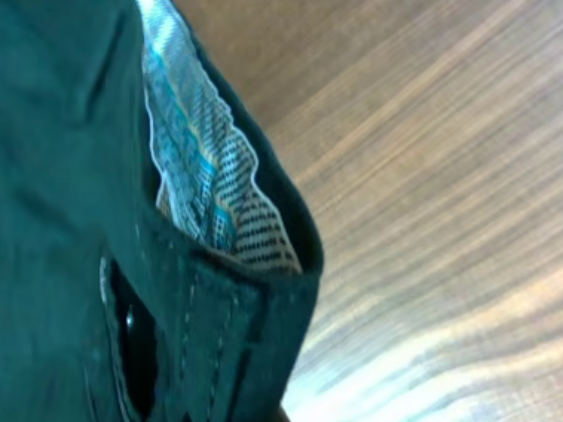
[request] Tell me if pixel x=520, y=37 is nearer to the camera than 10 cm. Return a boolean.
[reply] False
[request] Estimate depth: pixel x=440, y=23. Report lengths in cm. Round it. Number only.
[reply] 23
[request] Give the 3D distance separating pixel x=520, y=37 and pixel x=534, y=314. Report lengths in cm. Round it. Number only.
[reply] 13
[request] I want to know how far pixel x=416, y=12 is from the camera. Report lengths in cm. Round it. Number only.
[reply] 23
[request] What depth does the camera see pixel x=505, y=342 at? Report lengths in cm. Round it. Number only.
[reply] 24
